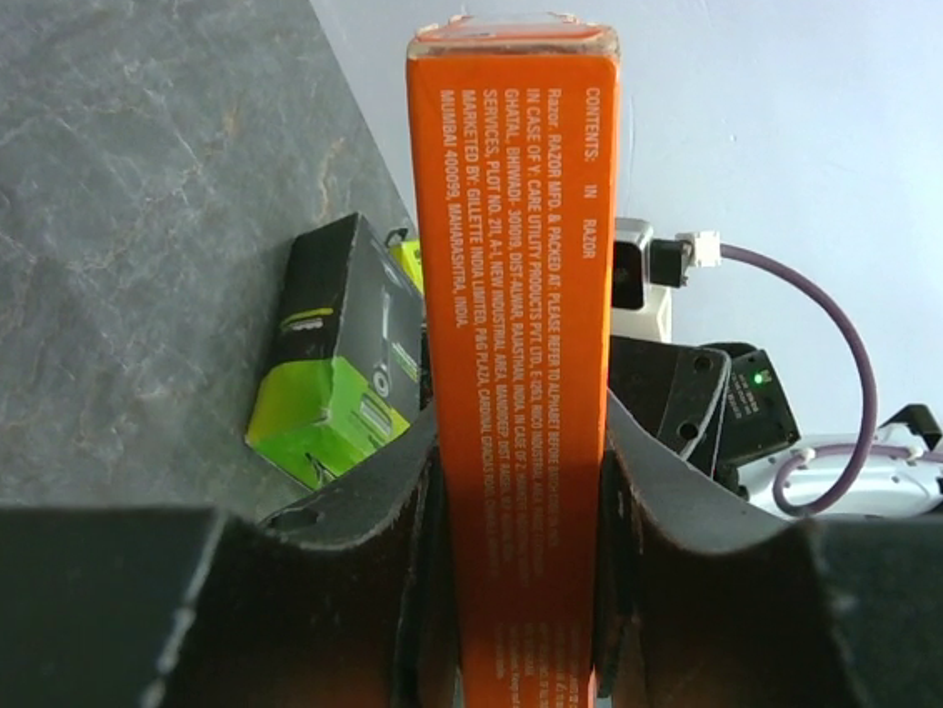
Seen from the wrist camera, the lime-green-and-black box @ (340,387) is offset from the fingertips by 106 mm to the left.
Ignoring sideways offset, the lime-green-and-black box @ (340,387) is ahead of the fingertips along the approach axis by 120 mm.
